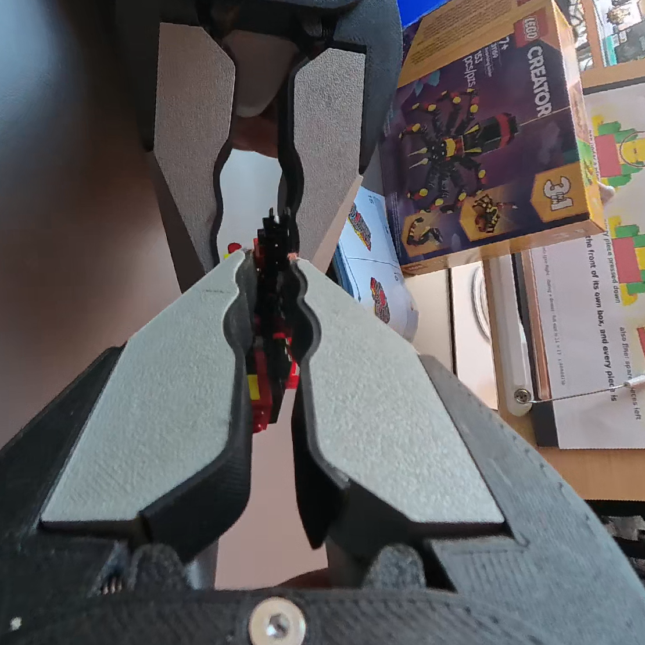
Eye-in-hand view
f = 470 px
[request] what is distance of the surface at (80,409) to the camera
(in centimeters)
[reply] 7.8
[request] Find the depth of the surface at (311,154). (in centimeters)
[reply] 15.5
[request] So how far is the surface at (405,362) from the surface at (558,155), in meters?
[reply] 0.284
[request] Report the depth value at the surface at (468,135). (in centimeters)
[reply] 35.4
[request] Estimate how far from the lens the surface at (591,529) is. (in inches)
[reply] 2.7
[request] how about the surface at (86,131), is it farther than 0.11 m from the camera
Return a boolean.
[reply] True
